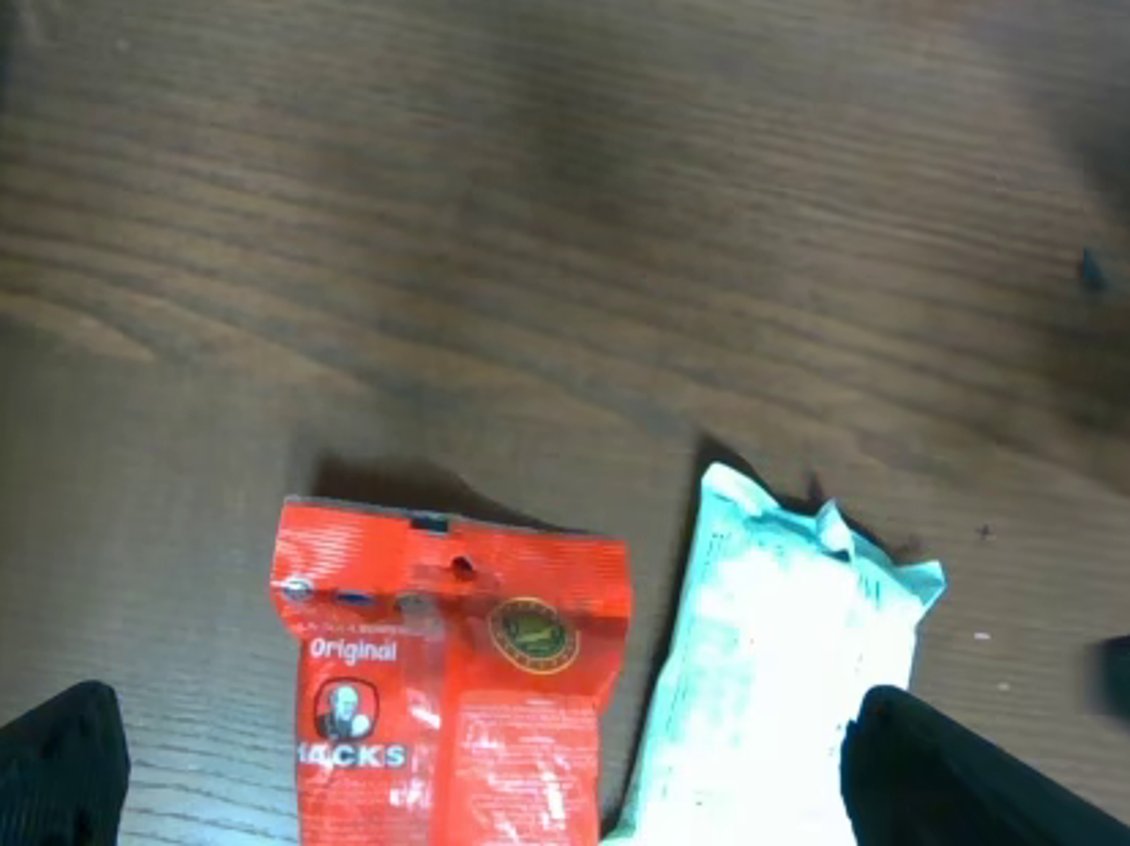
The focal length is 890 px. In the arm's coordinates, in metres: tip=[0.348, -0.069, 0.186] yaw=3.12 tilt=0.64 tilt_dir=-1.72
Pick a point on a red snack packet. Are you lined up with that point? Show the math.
Red snack packet: pixel (457, 615)
Spot straight below the gripper: (419, 639)
Offset right in the image ~ 0.011 m
Offset up in the image ~ 0.006 m
Image right, in the arm's axes = (cos(yaw), sin(yaw)) = (cos(3.12), sin(3.12)) = (-1.000, 0.022)
Image up, in the arm's axes = (-sin(yaw), cos(yaw)) = (-0.022, -1.000)
Move = offset right * image right + offset up * image up = 0.011 * (-1.000, 0.022) + 0.006 * (-0.022, -1.000) = (-0.011, -0.006) m
Goal = tip + move = (0.348, -0.069) + (-0.011, -0.006) = (0.337, -0.075) m
Length of the move = sqrt((-0.011)**2 + (-0.006)**2) = 0.013 m
Lined up (within 0.02 m)? 0.013 < 0.02, so yes
